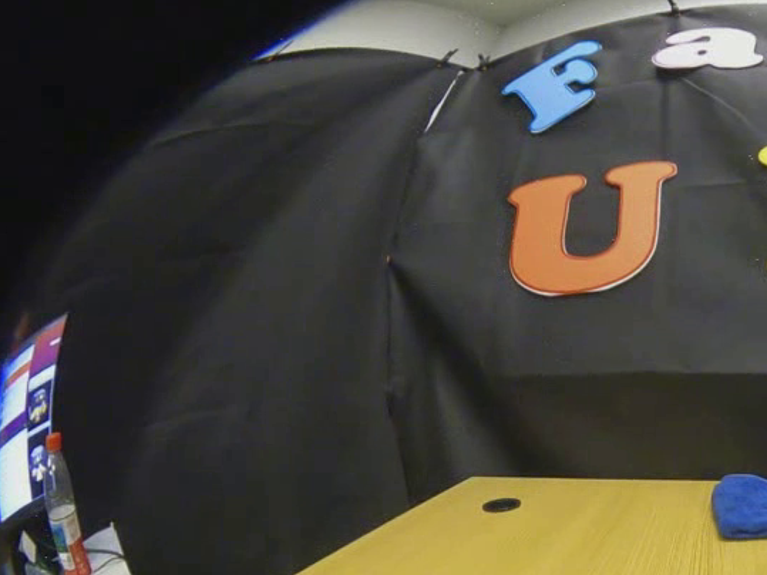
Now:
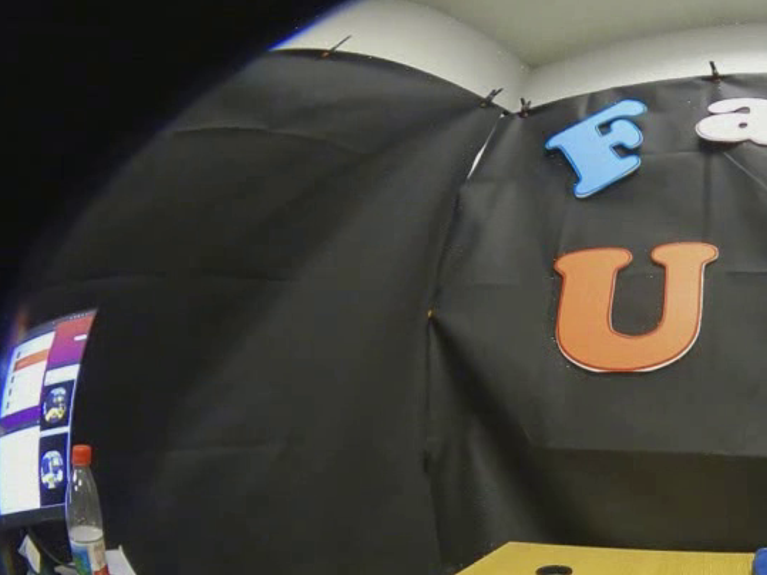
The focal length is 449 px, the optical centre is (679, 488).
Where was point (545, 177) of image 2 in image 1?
[501, 119]
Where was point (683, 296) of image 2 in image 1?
[640, 213]
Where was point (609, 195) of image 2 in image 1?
[564, 128]
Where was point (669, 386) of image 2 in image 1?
[626, 304]
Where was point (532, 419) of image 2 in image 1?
[490, 351]
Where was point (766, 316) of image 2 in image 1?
[729, 228]
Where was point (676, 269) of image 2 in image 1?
[632, 188]
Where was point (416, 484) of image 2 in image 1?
[383, 428]
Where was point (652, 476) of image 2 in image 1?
[611, 401]
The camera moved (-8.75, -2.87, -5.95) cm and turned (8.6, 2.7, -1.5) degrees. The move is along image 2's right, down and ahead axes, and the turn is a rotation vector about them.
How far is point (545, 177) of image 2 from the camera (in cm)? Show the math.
In image 1: (501, 119)
Lens distortion: too large to triangulate
Estimated depth ≈ 73.9 cm
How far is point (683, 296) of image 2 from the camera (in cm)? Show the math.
In image 1: (640, 213)
Lens distortion: too large to triangulate
Estimated depth ≈ 71.1 cm
